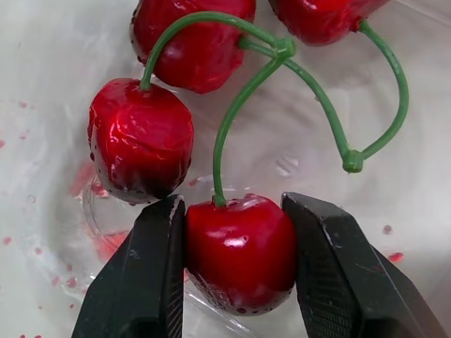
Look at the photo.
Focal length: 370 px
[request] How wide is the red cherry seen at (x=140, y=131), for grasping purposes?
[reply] 2.5 centimeters
